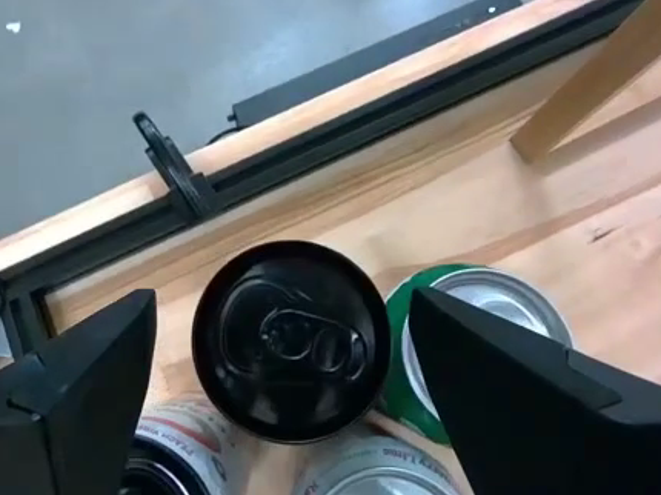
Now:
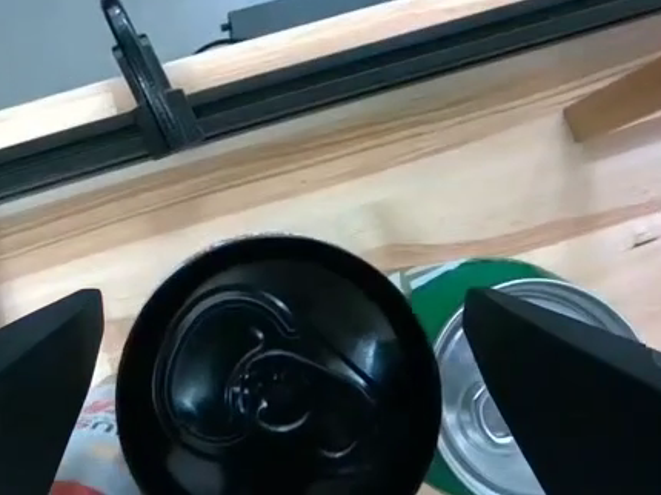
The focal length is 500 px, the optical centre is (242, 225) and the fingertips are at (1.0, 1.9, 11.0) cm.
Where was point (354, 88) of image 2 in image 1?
[337, 150]
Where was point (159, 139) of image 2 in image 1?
[189, 213]
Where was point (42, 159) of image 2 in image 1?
[101, 242]
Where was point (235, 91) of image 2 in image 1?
[244, 167]
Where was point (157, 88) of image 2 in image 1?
[183, 174]
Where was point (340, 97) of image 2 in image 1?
[327, 158]
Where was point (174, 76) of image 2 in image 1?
[194, 163]
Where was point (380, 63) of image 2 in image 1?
[354, 128]
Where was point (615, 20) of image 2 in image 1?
[530, 67]
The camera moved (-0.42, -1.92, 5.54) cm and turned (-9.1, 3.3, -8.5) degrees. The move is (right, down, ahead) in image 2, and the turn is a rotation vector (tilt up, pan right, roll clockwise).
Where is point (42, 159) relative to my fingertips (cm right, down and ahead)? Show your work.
In image 1: (101, 242)
Lens distortion: small
With the camera's turn undone = (101, 242) rotated by (9.1, -3.3, 8.5) degrees = (73, 138)
Shift in x = 73 - 42 = 31 px
Pixels from centre = 73 - 242 = -169 px
Depth = (focal length * move right - pixels from centre * move ahead) / shift = (500 * (-0.42) - (-169) * 5.54) / 31 = (-210 - (-936.26)) / 31 = 726.26 / 31 = 23.4 cm
Right of the camera = (x - centre x) * depth / focal length = (42 - 242) * 23.4 / 500 = -9.4 cm
Down from the camera = (y - centre y) * depth / focal length = (159 - 225) * 23.4 / 500 = -3.1 cm
From the fingertips = (right, down, depth) - fingertips = (-9.4, -3.1, 23.4) - (1.0, 1.9, 11.0) = (-10.4, -5.0, 12.4) cm
If I closed now, would that point be between the fingertips? no
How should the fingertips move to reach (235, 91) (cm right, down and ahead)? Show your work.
In image 1: (244, 167)
Lens distortion: small
With the camera's turn undone = (244, 167) rotated by (9.1, -3.3, 8.5) degrees = (230, 83)
Shift in y = 83 - 91 = -8 px, too small to triangulate
Depth ≈ 22.4 cm
Right of the camera = (x - centre x) * depth / focal length = (235 - 242) * 22.4 / 500 = -0.3 cm
Down from the camera = (y - centre y) * depth / focal length = (91 - 225) * 22.4 / 500 = -6.0 cm
From the fingertips = (right, down, depth) - fingertips = (-0.3, -6.0, 22.4) - (1.0, 1.9, 11.0) = (-1.3, -7.9, 11.4) cm
If I closed now, would that point be between the fingertips? no
